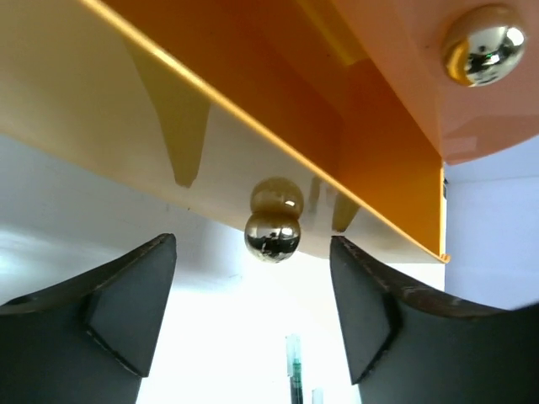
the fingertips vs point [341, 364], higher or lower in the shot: higher
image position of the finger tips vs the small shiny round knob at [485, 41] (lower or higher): lower
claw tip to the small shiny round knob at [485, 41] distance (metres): 0.110
